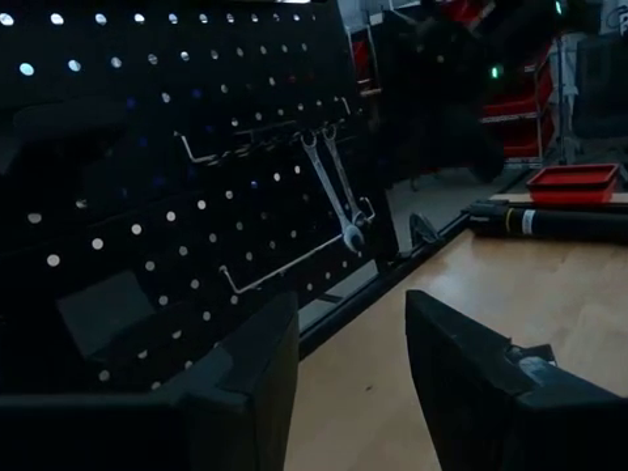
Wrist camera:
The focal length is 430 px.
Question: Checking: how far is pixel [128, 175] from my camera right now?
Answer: The camera is 0.339 metres from pixel [128, 175].

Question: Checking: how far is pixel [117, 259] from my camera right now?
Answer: The camera is 0.331 metres from pixel [117, 259].

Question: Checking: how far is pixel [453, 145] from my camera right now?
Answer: The camera is 0.306 metres from pixel [453, 145].

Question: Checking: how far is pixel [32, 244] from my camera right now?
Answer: The camera is 0.291 metres from pixel [32, 244].

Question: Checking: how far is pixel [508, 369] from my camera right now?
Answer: The camera is 0.066 metres from pixel [508, 369].

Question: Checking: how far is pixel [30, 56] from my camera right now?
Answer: The camera is 0.294 metres from pixel [30, 56].

